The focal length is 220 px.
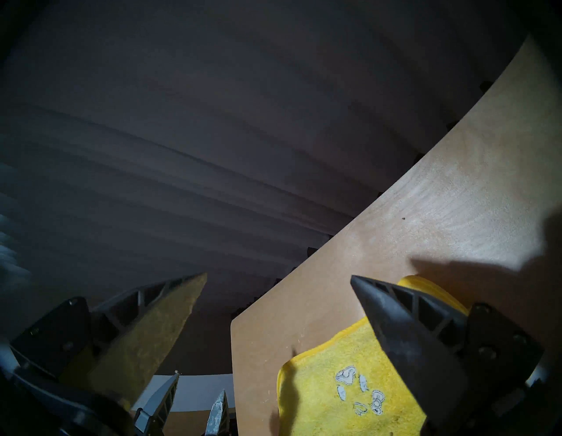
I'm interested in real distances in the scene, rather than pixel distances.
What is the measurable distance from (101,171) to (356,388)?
1.030 m

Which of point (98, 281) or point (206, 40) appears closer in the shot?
point (206, 40)

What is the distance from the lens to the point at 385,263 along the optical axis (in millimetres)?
249

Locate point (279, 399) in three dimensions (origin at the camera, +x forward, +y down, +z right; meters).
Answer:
(0.306, 0.294, 0.003)

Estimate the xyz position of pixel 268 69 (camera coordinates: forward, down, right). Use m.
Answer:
(0.605, -0.442, -0.027)

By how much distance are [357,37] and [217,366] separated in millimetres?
2150

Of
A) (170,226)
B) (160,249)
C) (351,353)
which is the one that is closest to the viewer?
(351,353)

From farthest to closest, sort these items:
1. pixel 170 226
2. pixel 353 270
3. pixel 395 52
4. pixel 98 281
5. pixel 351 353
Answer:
pixel 98 281, pixel 170 226, pixel 395 52, pixel 353 270, pixel 351 353

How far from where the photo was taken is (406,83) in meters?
0.674

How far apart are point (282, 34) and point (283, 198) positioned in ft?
2.119

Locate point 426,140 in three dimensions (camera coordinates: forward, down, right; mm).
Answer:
(879, -342, 670)

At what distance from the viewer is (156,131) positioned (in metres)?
0.697

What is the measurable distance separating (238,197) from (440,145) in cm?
83.8

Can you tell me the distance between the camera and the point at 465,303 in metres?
0.165

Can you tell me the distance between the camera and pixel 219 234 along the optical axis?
1.146 meters

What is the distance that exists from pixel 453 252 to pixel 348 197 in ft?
3.027

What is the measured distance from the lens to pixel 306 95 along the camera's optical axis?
682 mm

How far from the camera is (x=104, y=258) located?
117.2cm

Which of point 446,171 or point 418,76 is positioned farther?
point 418,76

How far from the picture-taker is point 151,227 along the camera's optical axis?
1.033 metres

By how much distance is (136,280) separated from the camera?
140.9 centimetres

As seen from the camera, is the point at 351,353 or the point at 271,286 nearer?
the point at 351,353

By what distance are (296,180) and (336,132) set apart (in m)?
0.264
